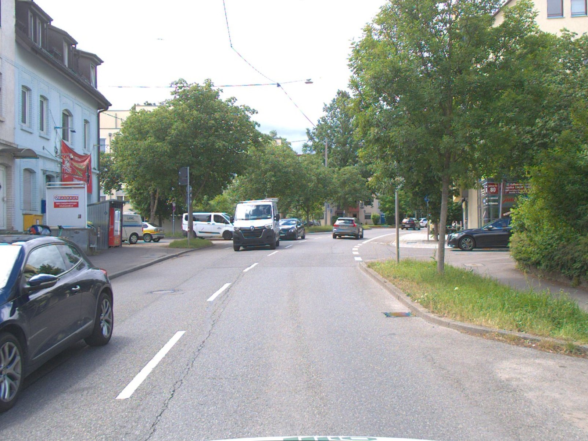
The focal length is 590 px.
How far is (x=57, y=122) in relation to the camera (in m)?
26.0

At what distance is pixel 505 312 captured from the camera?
8240 mm

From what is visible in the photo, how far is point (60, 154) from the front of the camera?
86.1 feet

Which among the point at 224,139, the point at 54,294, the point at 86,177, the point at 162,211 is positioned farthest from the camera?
the point at 162,211

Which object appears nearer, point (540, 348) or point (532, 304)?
point (540, 348)

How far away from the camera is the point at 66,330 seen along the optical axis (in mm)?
6214

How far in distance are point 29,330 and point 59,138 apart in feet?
75.2

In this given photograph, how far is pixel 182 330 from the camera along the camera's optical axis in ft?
26.1

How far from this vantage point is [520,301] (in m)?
8.53

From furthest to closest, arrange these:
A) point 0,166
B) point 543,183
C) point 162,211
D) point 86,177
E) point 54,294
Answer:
point 162,211 → point 86,177 → point 0,166 → point 543,183 → point 54,294

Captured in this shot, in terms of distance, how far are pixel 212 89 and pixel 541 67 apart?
84.5 ft

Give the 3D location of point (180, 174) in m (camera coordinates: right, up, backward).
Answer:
(-6.32, 2.46, -33.22)

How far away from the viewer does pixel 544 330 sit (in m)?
7.51

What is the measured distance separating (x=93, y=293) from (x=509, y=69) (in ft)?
31.1

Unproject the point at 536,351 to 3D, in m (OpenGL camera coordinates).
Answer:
(2.87, -1.47, -6.99)

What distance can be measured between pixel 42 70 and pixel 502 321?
22158 millimetres

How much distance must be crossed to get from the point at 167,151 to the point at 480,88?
23.3 meters

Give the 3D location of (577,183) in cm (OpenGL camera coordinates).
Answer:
(573, 71, -1196)

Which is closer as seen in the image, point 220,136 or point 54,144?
point 54,144

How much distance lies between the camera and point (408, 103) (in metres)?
11.5

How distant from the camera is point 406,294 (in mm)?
10890

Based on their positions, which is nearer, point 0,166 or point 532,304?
point 532,304

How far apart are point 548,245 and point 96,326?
33.3ft
